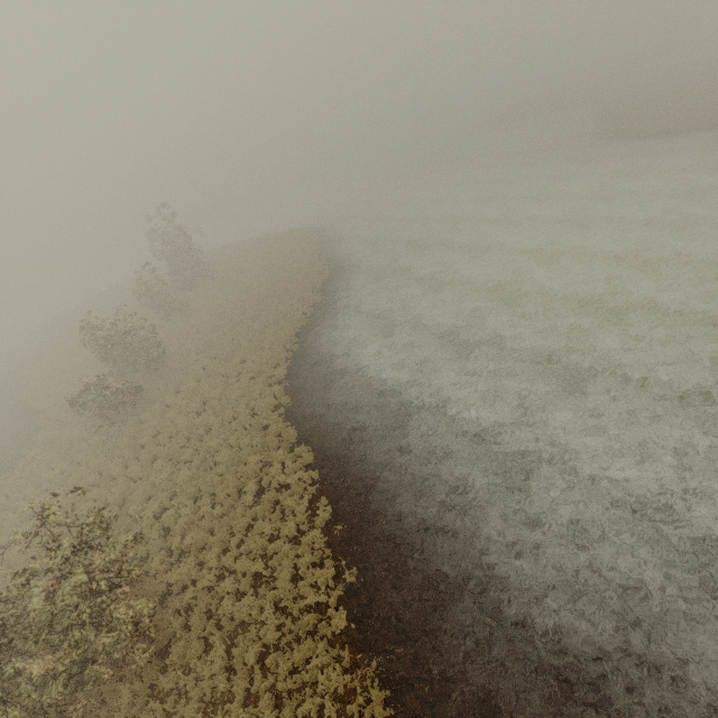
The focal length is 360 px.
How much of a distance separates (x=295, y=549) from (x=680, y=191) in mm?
34132

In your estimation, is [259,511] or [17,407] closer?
[259,511]

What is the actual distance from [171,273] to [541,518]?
3499cm

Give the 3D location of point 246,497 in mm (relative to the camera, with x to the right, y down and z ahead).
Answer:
(-4355, 5352, 13867)

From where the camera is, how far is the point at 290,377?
65.7 feet

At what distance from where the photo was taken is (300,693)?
908 cm

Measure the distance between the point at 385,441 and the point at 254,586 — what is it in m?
6.76

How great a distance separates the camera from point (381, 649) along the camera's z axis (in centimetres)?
940

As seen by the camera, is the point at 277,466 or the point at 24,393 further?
the point at 24,393

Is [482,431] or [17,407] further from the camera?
[17,407]

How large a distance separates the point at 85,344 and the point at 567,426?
25.8 metres

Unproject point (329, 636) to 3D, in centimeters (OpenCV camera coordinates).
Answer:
(-80, 743, 961)

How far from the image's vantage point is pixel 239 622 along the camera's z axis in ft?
35.3

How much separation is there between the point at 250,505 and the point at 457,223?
2839 cm

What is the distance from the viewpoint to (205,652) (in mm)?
10438

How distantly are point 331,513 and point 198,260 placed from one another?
28.0m

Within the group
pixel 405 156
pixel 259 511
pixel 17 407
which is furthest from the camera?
pixel 405 156

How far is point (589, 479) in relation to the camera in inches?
454

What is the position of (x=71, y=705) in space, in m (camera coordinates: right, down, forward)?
(-7.68, 9.23, 9.58)

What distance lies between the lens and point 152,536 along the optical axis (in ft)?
45.1

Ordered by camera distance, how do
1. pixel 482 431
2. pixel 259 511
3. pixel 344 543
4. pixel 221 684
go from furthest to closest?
pixel 482 431, pixel 259 511, pixel 344 543, pixel 221 684

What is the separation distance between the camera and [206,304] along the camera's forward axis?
1204 inches
